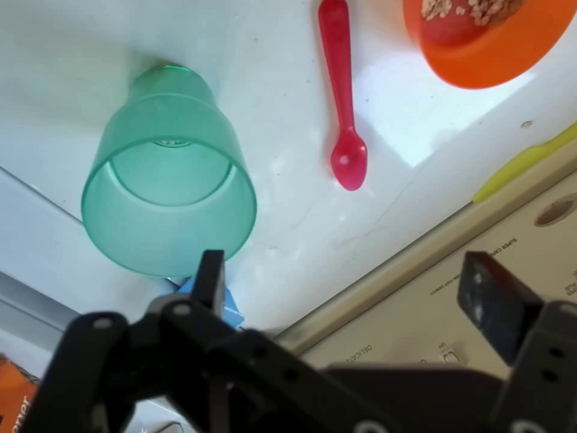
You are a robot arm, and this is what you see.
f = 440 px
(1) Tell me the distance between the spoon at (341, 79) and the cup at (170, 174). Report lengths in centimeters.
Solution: 14.8 centimeters
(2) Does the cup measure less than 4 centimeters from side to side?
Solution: no
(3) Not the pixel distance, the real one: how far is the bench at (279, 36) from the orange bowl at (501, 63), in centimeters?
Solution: 16.5 centimeters
